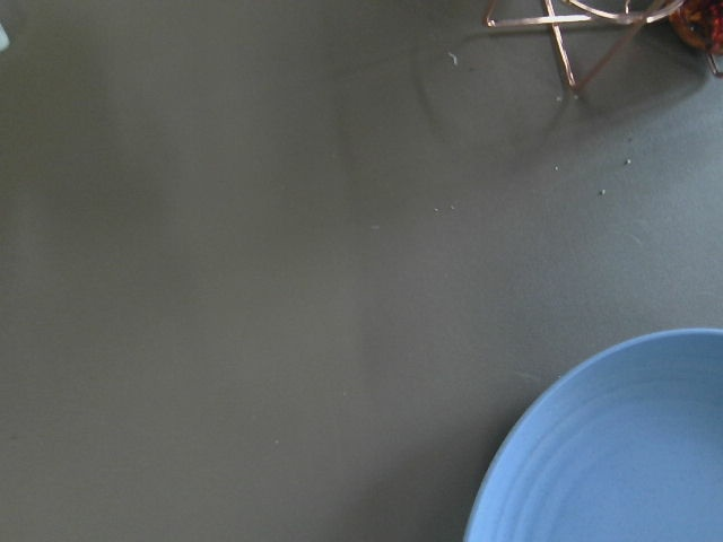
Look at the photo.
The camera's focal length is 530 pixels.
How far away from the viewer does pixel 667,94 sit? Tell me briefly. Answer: Looking through the camera, pixel 667,94 is about 291 mm away.
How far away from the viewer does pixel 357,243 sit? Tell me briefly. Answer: Looking through the camera, pixel 357,243 is about 254 mm away.
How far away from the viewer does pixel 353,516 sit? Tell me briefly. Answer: Looking through the camera, pixel 353,516 is about 226 mm away.
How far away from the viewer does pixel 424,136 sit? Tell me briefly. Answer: Looking through the camera, pixel 424,136 is about 270 mm away.
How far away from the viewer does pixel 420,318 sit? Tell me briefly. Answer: Looking through the camera, pixel 420,318 is about 249 mm away.
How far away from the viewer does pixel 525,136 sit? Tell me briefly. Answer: Looking through the camera, pixel 525,136 is about 276 mm away.
